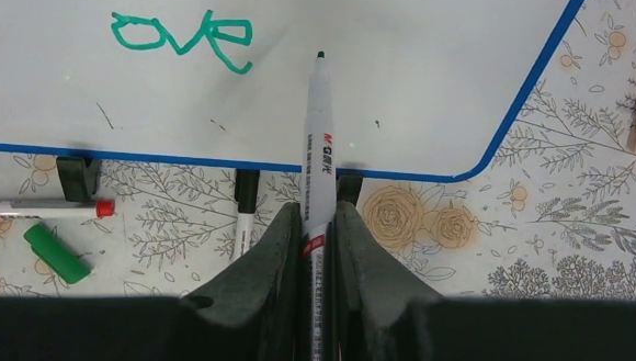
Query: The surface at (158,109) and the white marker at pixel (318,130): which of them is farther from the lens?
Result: The surface at (158,109), by depth.
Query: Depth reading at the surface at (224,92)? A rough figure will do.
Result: The camera is 23 centimeters from the surface at (224,92).
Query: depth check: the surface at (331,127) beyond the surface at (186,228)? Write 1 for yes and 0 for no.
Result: 0
